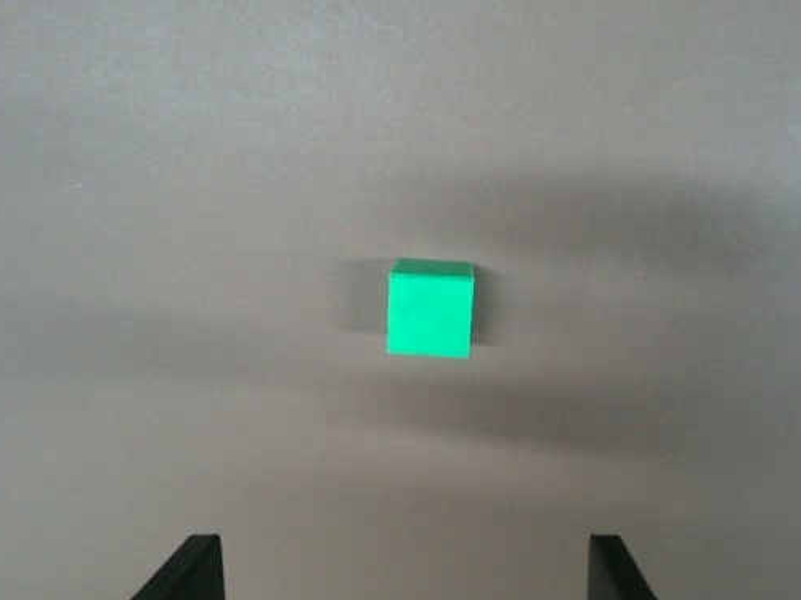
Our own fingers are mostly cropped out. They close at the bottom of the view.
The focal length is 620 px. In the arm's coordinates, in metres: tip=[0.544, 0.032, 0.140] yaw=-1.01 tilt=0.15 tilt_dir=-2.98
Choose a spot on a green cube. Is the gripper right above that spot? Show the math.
Green cube: pixel (434, 310)
Where the gripper would land: (441, 402)
Offset right in the picture ≈ 0.002 m
Offset up in the picture ≈ 0.053 m
Picture right, in the arm's axes = (cos(yaw), sin(yaw)) = (cos(-1.01), sin(-1.01)) = (0.532, -0.847)
Picture up, in the arm's axes = (-sin(yaw), cos(yaw)) = (0.847, 0.532)
Move = offset right × picture right + offset up × picture up = 0.002 × (0.532, -0.847) + 0.053 × (0.847, 0.532) = (0.046, 0.027) m
New position = tip + move = (0.544, 0.032) + (0.046, 0.027) = (0.590, 0.059) m
Distance to move = √(0.046² + 0.027²) = 0.053 m
Lined up (within 0.02 m)? 0.053 ≥ 0.02, so no
